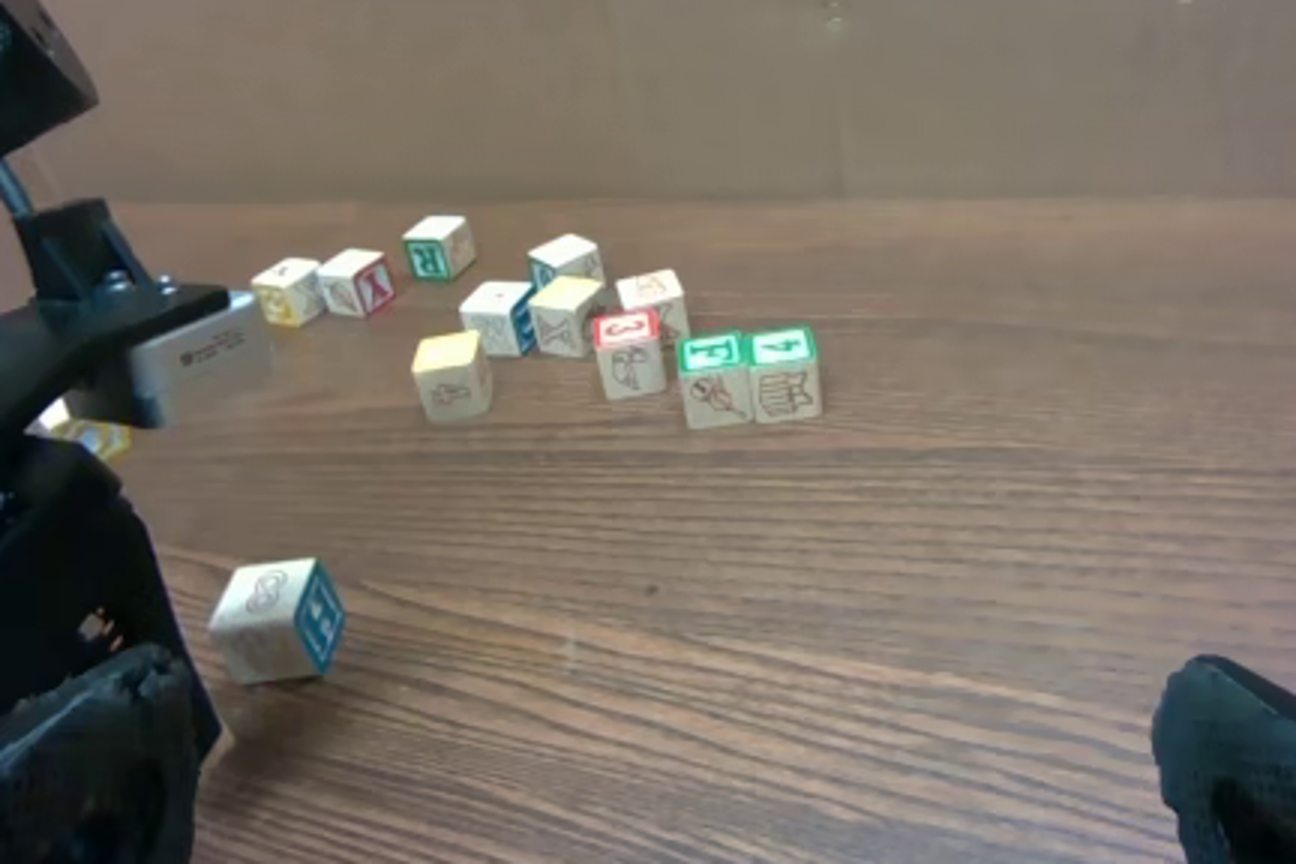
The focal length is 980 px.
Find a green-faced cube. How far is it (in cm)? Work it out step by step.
Position in the image: (784, 364)
Opposite edges: (780, 332), (789, 419)
Apparent span = sqrt((789 - 780)^2 + (419 - 332)^2) = 87 px
Physical span: about 3.8 cm
Depth = focal length * physical span / apparent span = 980 * 3.8 / 87 = 42.8 cm
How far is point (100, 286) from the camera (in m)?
0.26
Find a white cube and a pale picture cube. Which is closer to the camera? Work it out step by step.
White cube: at (625, 331), depth: about 46.1 cm
Pale picture cube: at (277, 622), depth: about 32.7 cm
Depths: 32.7 < 46.1
Closer: pale picture cube
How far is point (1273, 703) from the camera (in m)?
0.08
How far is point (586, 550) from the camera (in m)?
0.38
